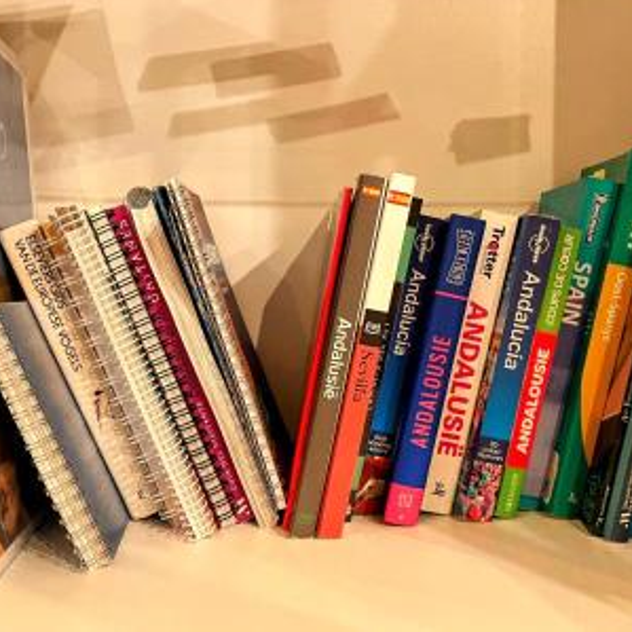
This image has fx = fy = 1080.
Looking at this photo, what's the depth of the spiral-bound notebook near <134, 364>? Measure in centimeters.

60.5

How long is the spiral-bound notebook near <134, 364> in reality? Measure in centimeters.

19.7

